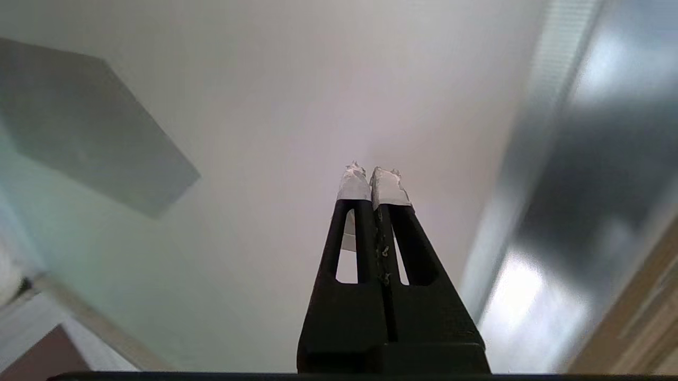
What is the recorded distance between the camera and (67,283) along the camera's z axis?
49.9cm

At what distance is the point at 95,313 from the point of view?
49.1 centimetres

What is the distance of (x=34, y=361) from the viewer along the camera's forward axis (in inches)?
21.00

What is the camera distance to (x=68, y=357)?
0.588 m

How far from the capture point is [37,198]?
392 millimetres

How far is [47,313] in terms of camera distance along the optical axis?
1.759ft

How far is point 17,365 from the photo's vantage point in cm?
51.1

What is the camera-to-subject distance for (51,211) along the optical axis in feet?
1.297
